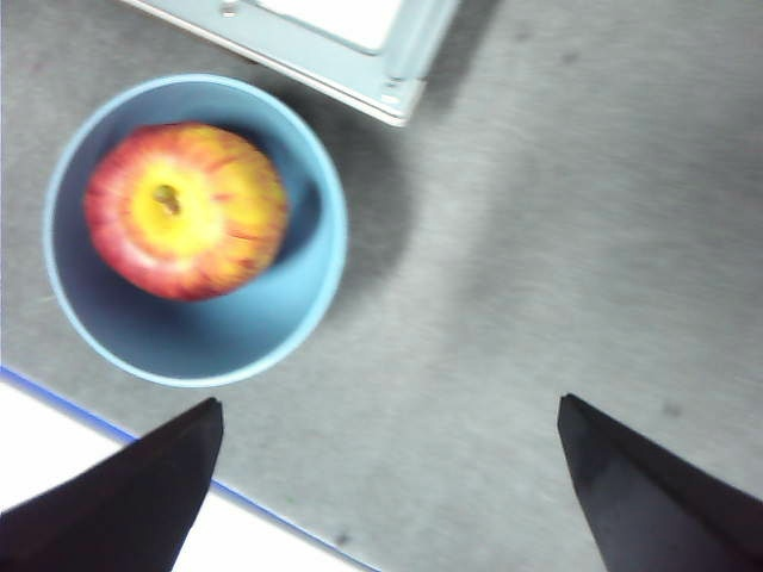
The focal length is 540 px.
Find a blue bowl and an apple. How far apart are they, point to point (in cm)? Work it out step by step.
Blue bowl: pixel (221, 340), depth ≈ 23.0 cm
Apple: pixel (186, 203), depth ≈ 20.0 cm
Difference across the image ≈ 5.4 cm
Depth difference = 23.0 - 20.0 = 3.0 cm
Straight-line distance = √(difference across the image² + depth difference²) = √(5.4² + 3.0²) = 6.2 cm
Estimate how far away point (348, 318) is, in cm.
25.7
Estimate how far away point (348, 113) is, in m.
0.26
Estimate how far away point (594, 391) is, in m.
0.24
